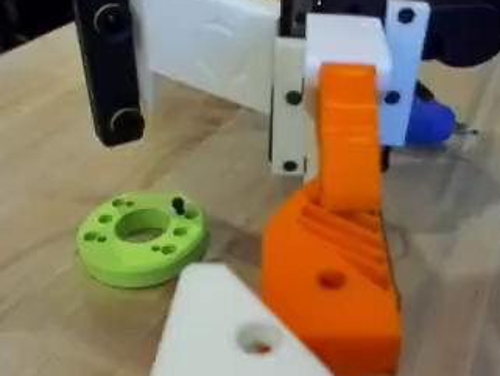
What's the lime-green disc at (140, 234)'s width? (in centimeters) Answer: 8.7
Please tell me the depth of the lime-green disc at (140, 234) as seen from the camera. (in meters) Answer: 0.422
